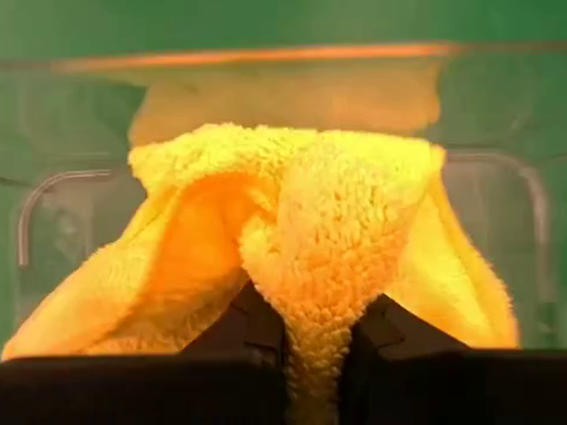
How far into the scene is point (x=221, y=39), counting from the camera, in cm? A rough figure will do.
It's roughly 17 centimeters from the lens.
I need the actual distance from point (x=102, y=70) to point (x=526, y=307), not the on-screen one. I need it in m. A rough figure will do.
I get 0.22 meters.
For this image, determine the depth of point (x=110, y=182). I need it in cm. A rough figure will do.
Depth: 17 centimeters.
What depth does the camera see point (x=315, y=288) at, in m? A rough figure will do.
Close to 0.07 meters.
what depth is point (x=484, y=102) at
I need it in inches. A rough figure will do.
Approximately 7 inches.
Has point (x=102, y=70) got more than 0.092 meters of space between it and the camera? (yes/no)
yes
